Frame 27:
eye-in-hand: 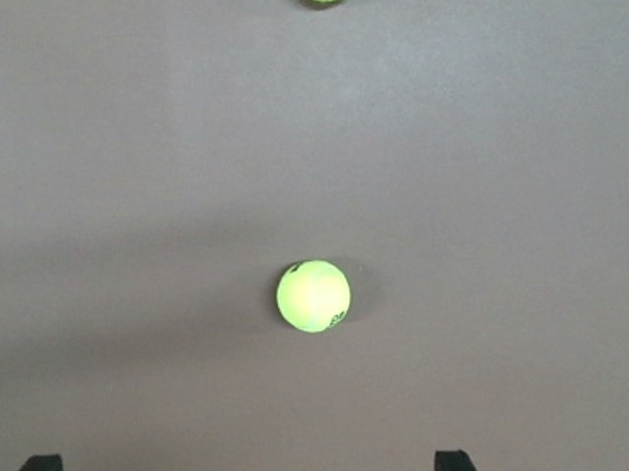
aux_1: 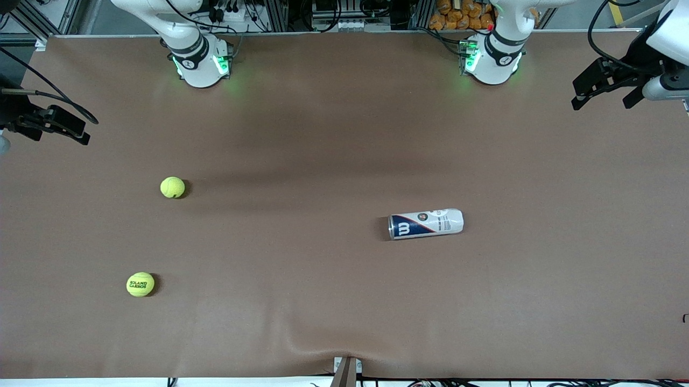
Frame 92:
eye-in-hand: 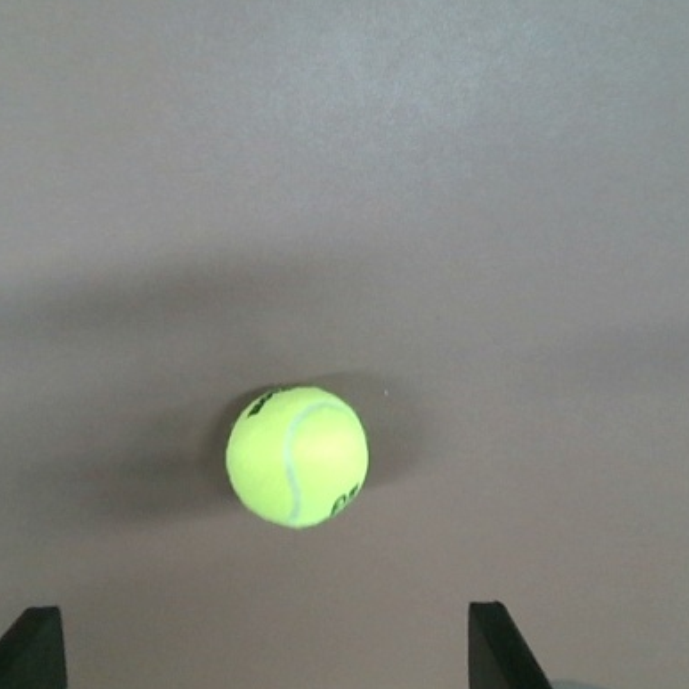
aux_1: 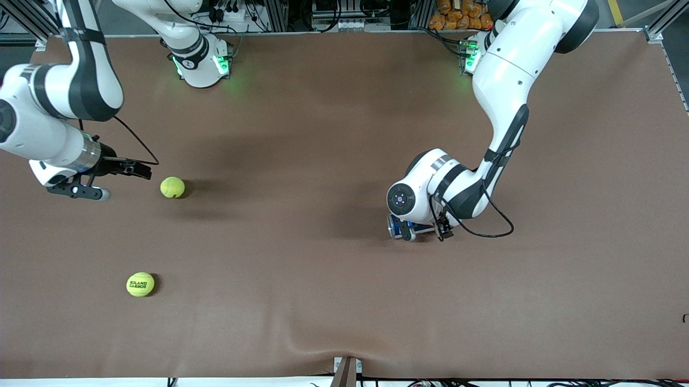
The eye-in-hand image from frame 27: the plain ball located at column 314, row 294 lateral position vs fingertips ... right 0.04 metres
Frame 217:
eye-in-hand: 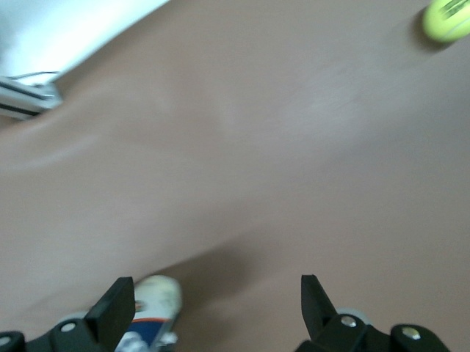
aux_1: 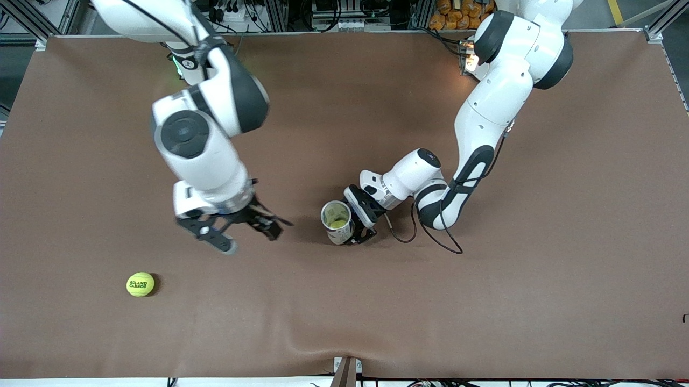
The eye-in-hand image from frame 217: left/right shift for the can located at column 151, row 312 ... left 0.09 metres
